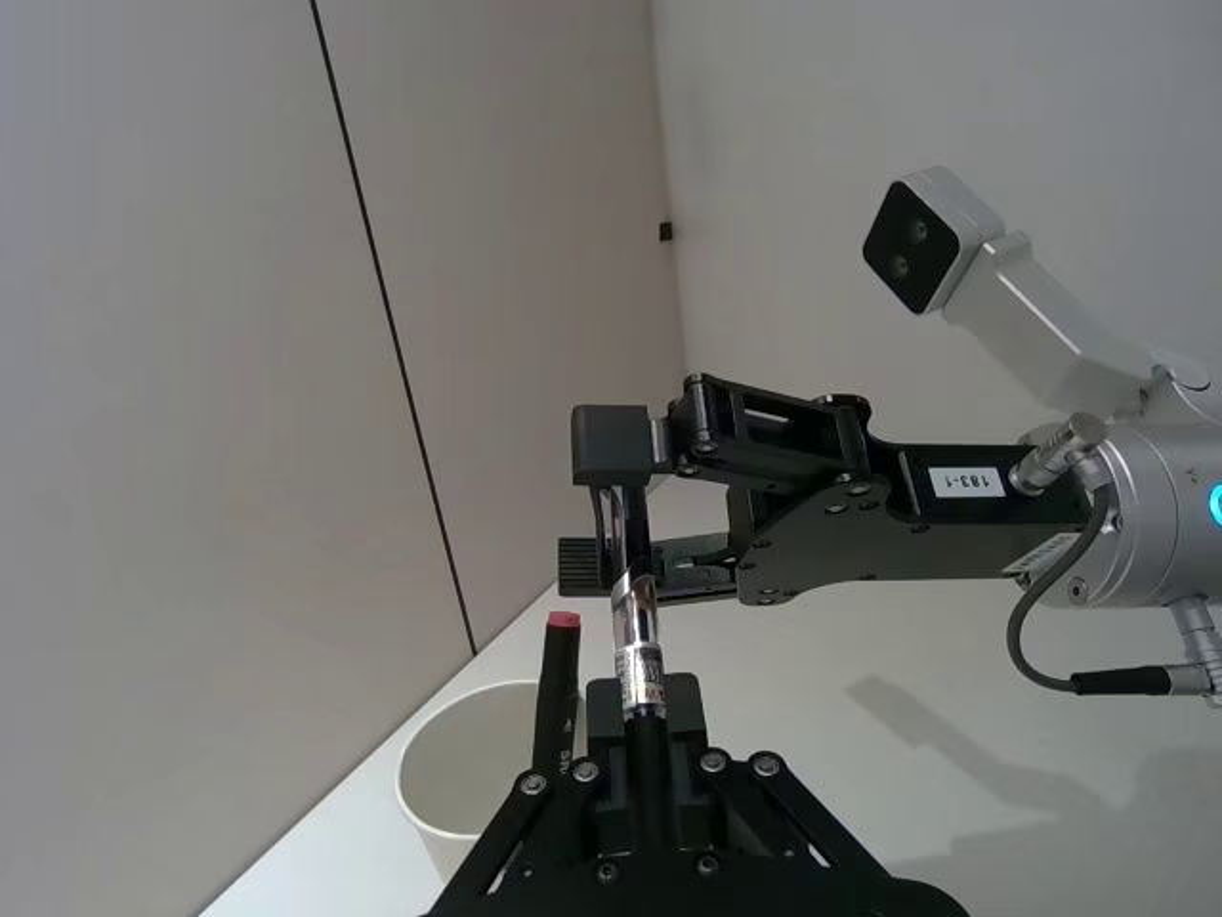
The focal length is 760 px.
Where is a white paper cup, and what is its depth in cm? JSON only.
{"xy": [464, 755], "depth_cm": 34.3}
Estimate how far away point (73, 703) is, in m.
0.33
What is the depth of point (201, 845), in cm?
38.3
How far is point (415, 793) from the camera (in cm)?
30.6
